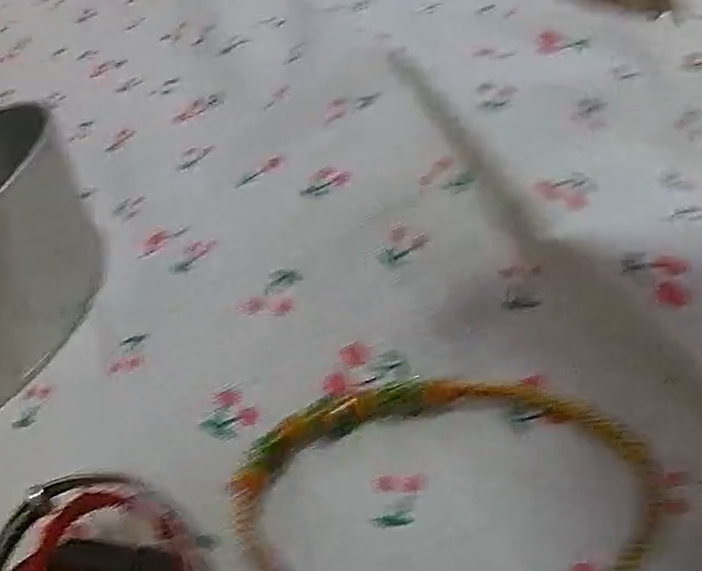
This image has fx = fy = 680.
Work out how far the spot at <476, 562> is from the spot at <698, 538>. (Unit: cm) 4.4 centimetres.
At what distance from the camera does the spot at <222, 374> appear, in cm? 16.1 centimetres.
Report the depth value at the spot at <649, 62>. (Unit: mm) 218 millimetres.
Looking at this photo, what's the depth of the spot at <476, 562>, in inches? 4.8 inches.
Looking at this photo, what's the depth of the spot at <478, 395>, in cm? 14.6 centimetres.
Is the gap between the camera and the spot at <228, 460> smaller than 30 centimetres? Yes.
